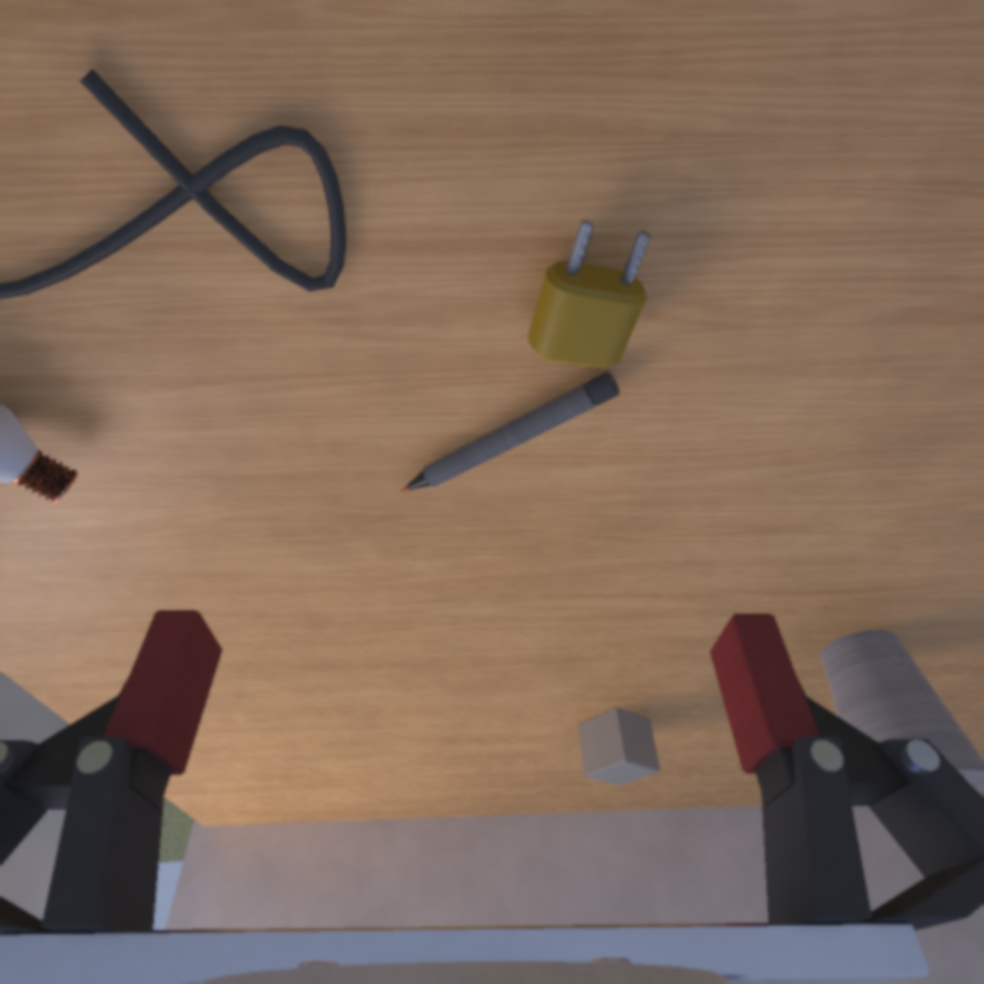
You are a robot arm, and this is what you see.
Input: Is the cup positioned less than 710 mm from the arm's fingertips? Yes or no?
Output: yes
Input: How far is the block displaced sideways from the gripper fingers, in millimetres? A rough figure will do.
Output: right by 103 mm
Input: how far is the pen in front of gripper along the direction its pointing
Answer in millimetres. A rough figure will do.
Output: 130 mm
